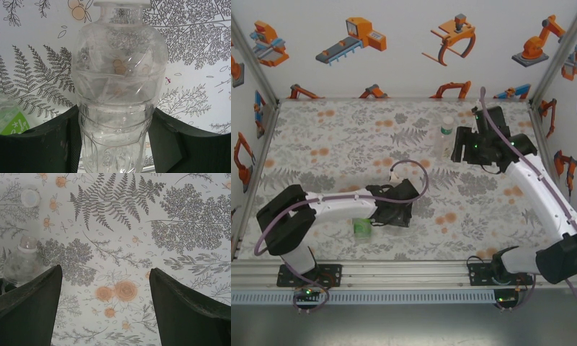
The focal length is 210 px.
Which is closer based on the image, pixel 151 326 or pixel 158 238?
pixel 158 238

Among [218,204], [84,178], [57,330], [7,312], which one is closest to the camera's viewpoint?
[7,312]

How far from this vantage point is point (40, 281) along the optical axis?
109 millimetres

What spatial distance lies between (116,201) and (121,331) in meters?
0.24

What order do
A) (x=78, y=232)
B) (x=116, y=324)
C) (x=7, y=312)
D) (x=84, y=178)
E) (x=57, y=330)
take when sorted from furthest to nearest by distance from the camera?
(x=57, y=330)
(x=116, y=324)
(x=78, y=232)
(x=84, y=178)
(x=7, y=312)

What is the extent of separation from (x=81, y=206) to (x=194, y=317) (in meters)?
0.31

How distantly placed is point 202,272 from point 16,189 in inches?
13.93

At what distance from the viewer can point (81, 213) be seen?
0.35 m

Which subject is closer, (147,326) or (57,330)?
(147,326)

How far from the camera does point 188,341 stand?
0.08 meters

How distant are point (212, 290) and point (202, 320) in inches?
12.03

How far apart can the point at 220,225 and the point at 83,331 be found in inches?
12.31

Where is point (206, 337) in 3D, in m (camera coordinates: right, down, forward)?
(0.028, 0.024, 0.067)

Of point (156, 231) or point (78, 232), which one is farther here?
point (78, 232)

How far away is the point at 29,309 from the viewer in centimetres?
8.8

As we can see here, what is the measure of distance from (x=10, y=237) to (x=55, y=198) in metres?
0.13

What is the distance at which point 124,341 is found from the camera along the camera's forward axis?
40.7cm

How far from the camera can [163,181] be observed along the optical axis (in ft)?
1.03

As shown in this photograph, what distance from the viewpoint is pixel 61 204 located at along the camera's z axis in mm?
358

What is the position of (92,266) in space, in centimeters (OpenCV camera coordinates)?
(-4.2, 1.2, 37.8)

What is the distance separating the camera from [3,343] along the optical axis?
67mm

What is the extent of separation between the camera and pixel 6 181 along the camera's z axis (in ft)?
1.21

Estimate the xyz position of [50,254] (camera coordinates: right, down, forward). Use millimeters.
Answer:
(-121, -9, 389)
